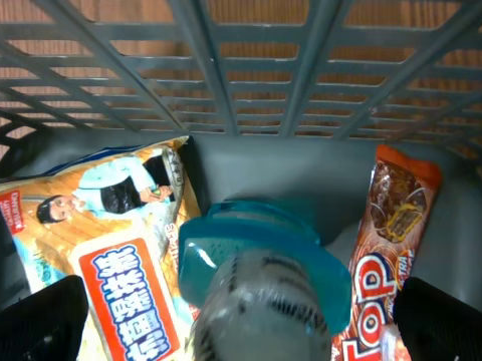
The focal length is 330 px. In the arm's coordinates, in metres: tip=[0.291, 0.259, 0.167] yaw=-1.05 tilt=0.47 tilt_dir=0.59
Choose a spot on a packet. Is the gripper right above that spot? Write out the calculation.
Packet: at (408, 178)
Going straight down, the gripper lands at: (235, 296)
Gap right in the image: about 0.114 m
Gap up in the image: about 0.037 m
Image right, in the arm's axes = (cos(yaw), sin(yaw)) = (cos(-1.05), sin(-1.05)) = (0.498, -0.867)
Image up, in the arm's axes = (-sin(yaw), cos(yaw)) = (0.867, 0.498)
Move = gap right * image right + gap up * image up = 0.114 * (0.498, -0.867) + 0.037 * (0.867, 0.498) = (0.089, -0.080) m
New position = tip + move = (0.291, 0.259) + (0.089, -0.080) = (0.380, 0.179) m
Length of the move = sqrt(0.089^2 + (-0.080)^2) = 0.120 m
Lined up (within 0.02 m)? 0.120 >= 0.02, so no
